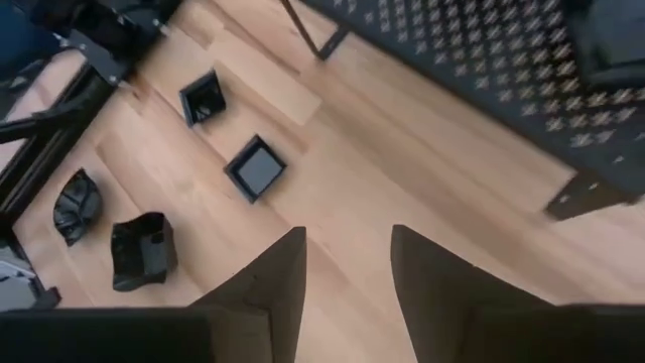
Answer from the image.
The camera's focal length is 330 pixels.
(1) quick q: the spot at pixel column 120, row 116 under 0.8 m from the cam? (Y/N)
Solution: Y
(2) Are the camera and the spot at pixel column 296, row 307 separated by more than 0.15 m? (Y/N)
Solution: N
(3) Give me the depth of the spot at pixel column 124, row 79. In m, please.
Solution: 0.505 m
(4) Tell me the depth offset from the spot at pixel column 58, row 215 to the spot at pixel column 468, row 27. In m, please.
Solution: -0.251 m
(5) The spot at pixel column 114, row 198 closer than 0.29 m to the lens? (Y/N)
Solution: N
